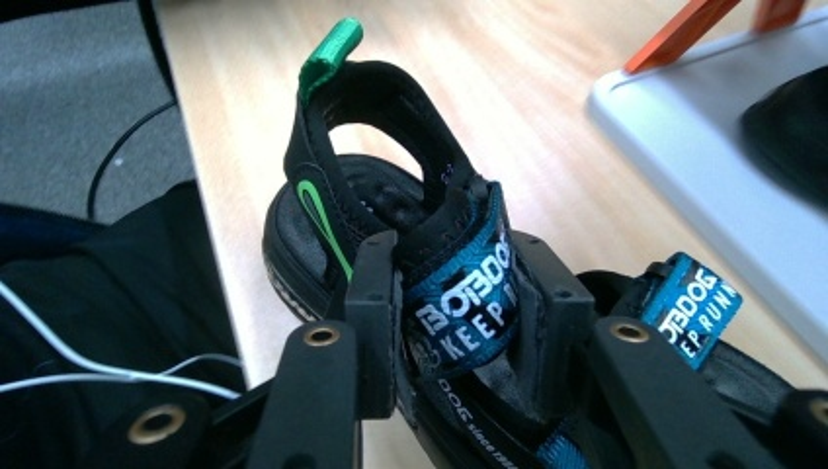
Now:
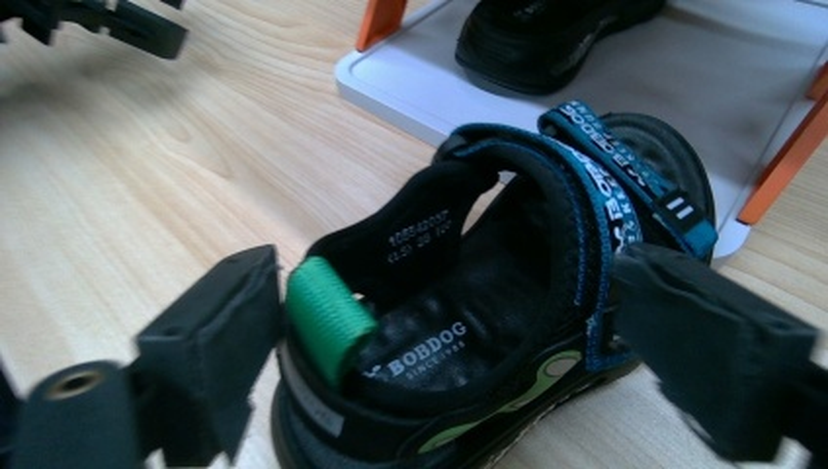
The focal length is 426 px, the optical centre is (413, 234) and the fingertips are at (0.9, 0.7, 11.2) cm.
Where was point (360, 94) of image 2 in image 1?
[616, 126]
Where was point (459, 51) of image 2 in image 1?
[753, 118]
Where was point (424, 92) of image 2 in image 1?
[685, 148]
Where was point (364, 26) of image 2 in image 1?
[646, 48]
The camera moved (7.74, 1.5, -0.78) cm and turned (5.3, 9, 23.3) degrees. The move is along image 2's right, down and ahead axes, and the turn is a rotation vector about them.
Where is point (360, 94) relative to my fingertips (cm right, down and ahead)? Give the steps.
Same point in image 1: (616, 126)
Lens distortion: small
With the camera's turn undone = (616, 126) rotated by (-5.3, -9, -23.3) degrees = (491, 118)
Disparity in x = 491 - 360 = 131 px
Pixels from centre = 491 - 413 = 78 px
Depth = (focal length * move right - pixels from centre * move ahead) / disparity = (426 * 7.74 - 78 * (-0.78)) / 131 = (3297.24 - (-60.84)) / 131 = 3358.08 / 131 = 25.6 cm
Right of the camera = (x - centre x) * depth / focal length = (360 - 413) * 25.6 / 426 = -3.2 cm
Down from the camera = (y - centre y) * depth / focal length = (94 - 234) * 25.6 / 426 = -8.4 cm
From the fingertips = (right, down, depth) - fingertips = (-3.2, -8.4, 25.6) - (0.9, 0.7, 11.2) = (-4.1, -9.1, 14.4) cm
Would the fingertips close on that exact spot? no
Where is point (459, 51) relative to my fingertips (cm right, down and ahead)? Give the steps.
Same point in image 1: (753, 118)
Lens distortion: small
With the camera's turn undone = (753, 118) rotated by (-5.3, -9, -23.3) degrees = (593, 70)
Disparity in x = 593 - 459 = 134 px
Pixels from centre = 593 - 413 = 180 px
Depth = (focal length * move right - pixels from centre * move ahead) / disparity = (426 * 7.74 - 180 * (-0.78)) / 134 = (3297.24 - (-140.4)) / 134 = 3437.64 / 134 = 25.7 cm
Right of the camera = (x - centre x) * depth / focal length = (459 - 413) * 25.7 / 426 = 2.8 cm
Down from the camera = (y - centre y) * depth / focal length = (51 - 234) * 25.7 / 426 = -11.0 cm
From the fingertips = (right, down, depth) - fingertips = (2.8, -11.0, 25.7) - (0.9, 0.7, 11.2) = (1.9, -11.7, 14.5) cm
Would the fingertips close on that exact spot? no
